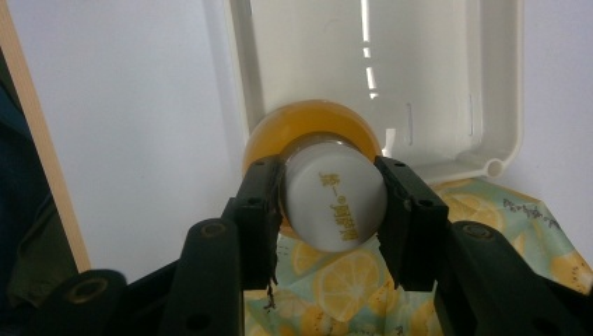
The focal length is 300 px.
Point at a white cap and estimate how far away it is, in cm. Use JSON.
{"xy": [334, 186], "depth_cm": 8.9}
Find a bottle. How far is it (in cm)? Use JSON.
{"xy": [319, 136], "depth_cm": 12.6}
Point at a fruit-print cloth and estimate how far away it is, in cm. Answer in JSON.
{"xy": [336, 297], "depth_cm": 17.9}
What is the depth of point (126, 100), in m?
0.229
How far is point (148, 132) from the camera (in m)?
0.235
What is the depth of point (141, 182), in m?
0.241
